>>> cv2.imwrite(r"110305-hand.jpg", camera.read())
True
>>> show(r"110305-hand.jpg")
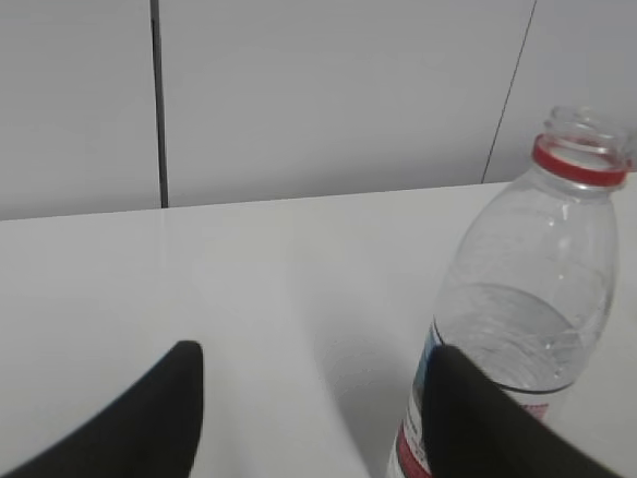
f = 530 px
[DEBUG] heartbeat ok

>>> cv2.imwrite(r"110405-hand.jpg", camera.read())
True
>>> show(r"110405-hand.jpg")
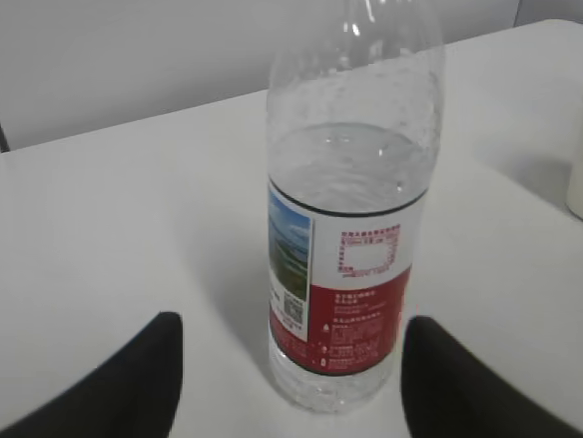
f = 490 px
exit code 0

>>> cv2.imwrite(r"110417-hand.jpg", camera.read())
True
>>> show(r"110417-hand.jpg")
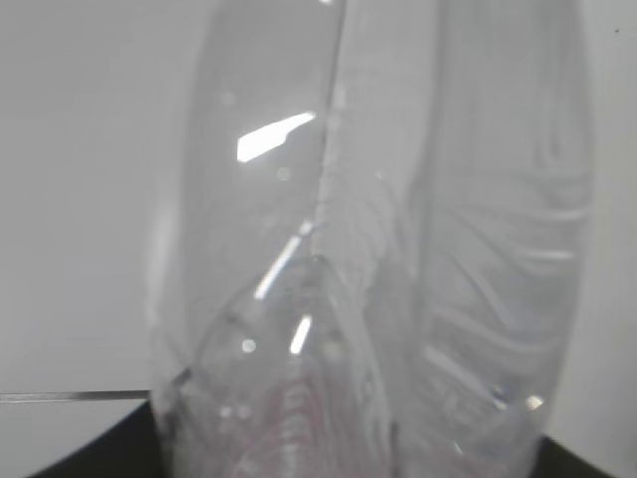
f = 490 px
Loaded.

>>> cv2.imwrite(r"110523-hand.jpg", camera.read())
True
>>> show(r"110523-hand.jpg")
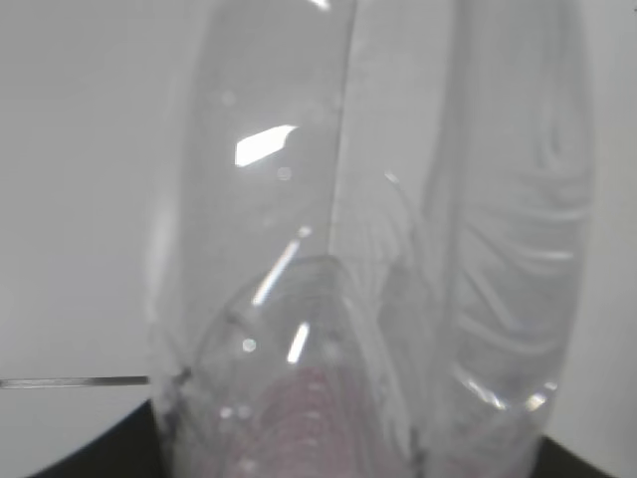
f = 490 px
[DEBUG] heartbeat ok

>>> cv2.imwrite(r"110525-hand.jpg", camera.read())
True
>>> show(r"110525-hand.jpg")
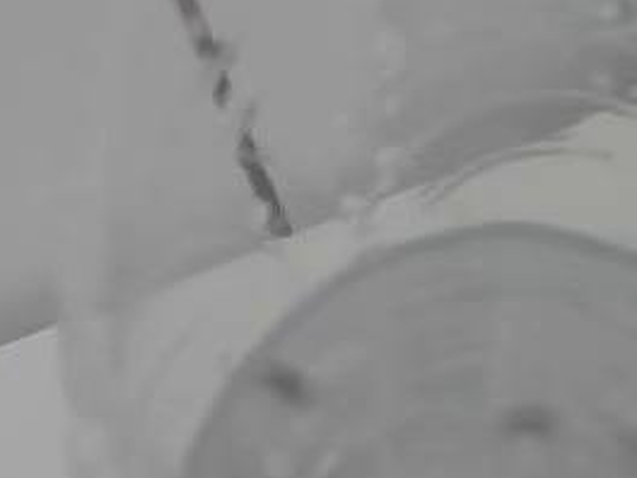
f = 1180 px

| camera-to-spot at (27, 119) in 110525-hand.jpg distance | 15.5 inches |
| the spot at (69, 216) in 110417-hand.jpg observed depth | 13.3 inches |
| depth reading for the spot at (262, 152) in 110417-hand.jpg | 11.0 inches |
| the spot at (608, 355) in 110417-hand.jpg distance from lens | 10.4 inches |
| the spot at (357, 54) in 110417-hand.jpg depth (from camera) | 11.2 inches |
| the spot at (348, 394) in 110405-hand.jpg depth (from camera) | 8.8 inches |
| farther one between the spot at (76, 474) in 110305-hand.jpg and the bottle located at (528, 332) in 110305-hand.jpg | the bottle located at (528, 332) in 110305-hand.jpg |
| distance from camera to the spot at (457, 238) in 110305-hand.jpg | 20.7 inches |
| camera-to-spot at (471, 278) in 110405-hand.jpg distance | 12.2 inches |
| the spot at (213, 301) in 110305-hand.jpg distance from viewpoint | 16.1 inches |
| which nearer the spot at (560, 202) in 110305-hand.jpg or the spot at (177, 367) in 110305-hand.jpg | the spot at (177, 367) in 110305-hand.jpg |
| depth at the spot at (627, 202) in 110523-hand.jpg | 10.2 inches |
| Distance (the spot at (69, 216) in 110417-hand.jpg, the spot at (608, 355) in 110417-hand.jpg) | 13.5 inches |
